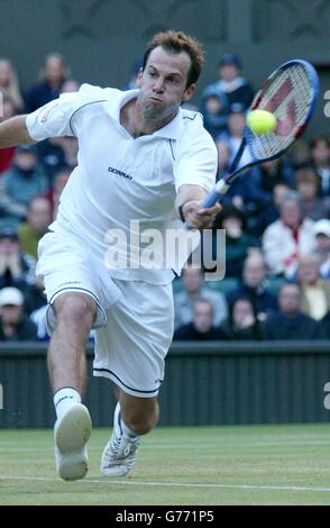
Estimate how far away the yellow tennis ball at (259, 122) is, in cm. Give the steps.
Endpoints: (246, 122), (277, 122)
Real size ≈ 14.7 cm
Apparent size = 277 - 246 = 31 px
Focal length ≈ 1530 px
Depth = focal length × real size / apparent size = 1530 × 14.7 / 31 = 725.5 cm
